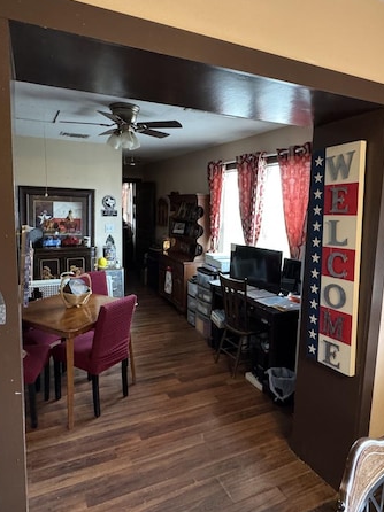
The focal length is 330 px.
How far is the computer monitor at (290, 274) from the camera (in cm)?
326.4
